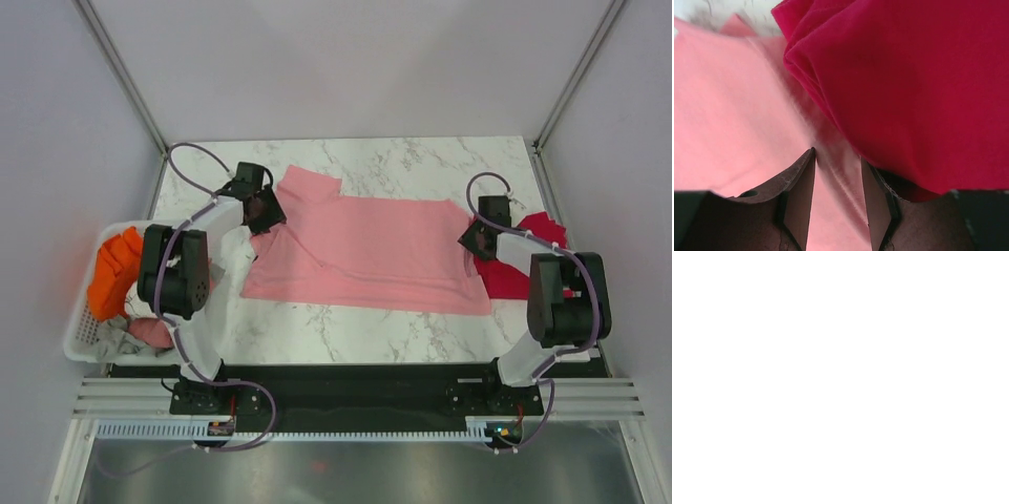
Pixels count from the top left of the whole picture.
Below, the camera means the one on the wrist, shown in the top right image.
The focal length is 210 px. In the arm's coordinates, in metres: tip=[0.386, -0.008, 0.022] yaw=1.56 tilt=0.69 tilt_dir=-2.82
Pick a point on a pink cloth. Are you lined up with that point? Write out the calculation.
Pink cloth: pixel (727, 131)
Spot straight below the gripper: (840, 151)
Error right in the picture ≈ -0.106 m
Error up in the picture ≈ 0.008 m
Picture right, in the arm's axes = (cos(yaw), sin(yaw)) = (cos(1.56), sin(1.56)) = (0.011, 1.000)
Picture up, in the arm's axes = (-sin(yaw), cos(yaw)) = (-1.000, 0.011)
Move = error right * picture right + error up * picture up = -0.106 * (0.011, 1.000) + 0.008 * (-1.000, 0.011) = (-0.009, -0.106) m
New position = tip + move = (0.386, -0.008) + (-0.009, -0.106) = (0.377, -0.114) m
Length of the move = sqrt((-0.009)^2 + (-0.106)^2) = 0.106 m
Lined up (within 0.02 m)? 0.106 >= 0.02, so no
